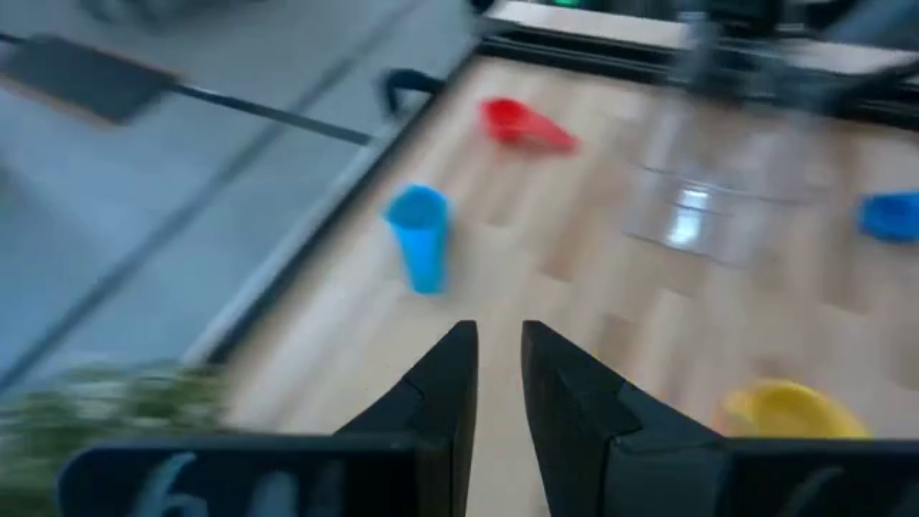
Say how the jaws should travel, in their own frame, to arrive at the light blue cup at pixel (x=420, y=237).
5.7 cm to the left, 8.9 cm down and 37.9 cm forward

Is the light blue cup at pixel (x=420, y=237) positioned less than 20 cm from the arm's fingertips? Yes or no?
no

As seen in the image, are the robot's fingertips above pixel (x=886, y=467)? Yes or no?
yes

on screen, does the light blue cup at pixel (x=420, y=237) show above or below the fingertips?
above

